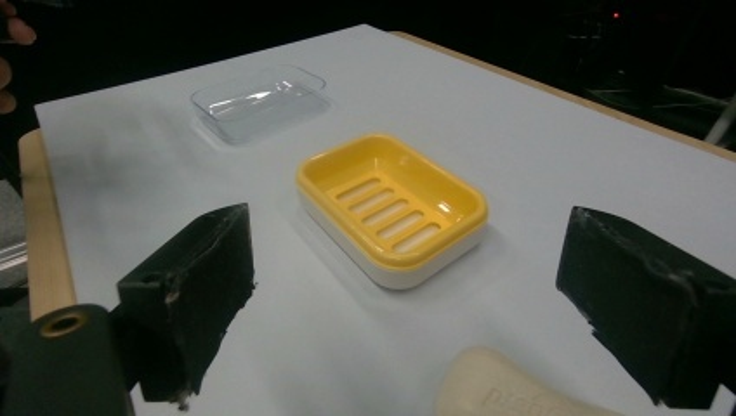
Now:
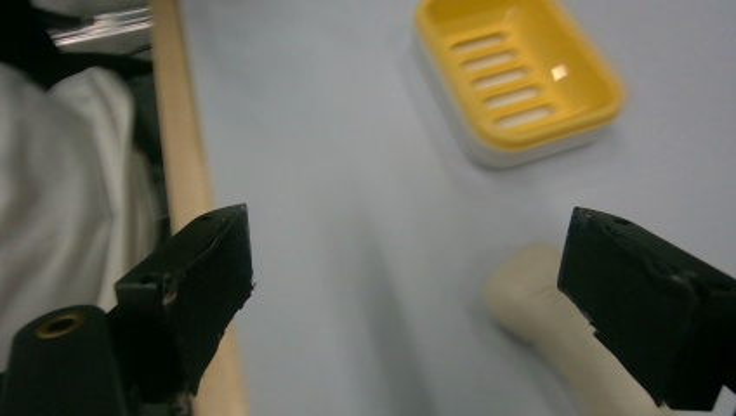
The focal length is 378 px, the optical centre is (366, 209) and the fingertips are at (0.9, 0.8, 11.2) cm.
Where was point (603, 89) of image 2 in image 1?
[470, 198]
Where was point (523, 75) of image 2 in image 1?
[404, 205]
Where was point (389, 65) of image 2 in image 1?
[286, 225]
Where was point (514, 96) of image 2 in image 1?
[402, 223]
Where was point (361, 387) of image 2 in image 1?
out of view
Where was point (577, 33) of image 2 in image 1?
[432, 164]
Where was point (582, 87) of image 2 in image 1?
[453, 202]
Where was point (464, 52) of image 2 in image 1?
[349, 199]
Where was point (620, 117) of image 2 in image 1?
[492, 216]
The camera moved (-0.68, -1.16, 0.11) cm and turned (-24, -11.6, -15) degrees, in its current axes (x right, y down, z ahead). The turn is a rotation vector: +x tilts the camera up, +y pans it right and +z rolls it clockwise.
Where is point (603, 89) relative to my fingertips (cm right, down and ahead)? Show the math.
In image 1: (470, 198)
Lens distortion: small, but the parallax is too slight for a reliable depth
Depth by eye ≈ 22.2 cm
Right of the camera ≈ 14.1 cm
Down from the camera ≈ -7.1 cm
Offset = (right, down, depth) − fingertips = (14.1, -7.1, 22.2) − (0.9, 0.8, 11.2) = (13.2, -7.9, 11.0) cm
Would the fingertips close on that exact spot? no
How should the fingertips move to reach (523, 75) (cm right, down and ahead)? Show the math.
In image 1: (404, 205)
Lens distortion: small, but the parallax is too slight for a reliable depth
Depth by eye ≈ 25.6 cm
Right of the camera = (x − centre x) × depth / focal length = (523 − 366) × 25.6 / 378 = 10.6 cm
Down from the camera = (y − centre y) × depth / focal length = (75 − 209) × 25.6 / 378 = -9.1 cm
Offset = (right, down, depth) − fingertips = (10.6, -9.1, 25.6) − (0.9, 0.8, 11.2) = (9.7, -9.9, 14.4) cm
Would the fingertips close on that exact spot? no
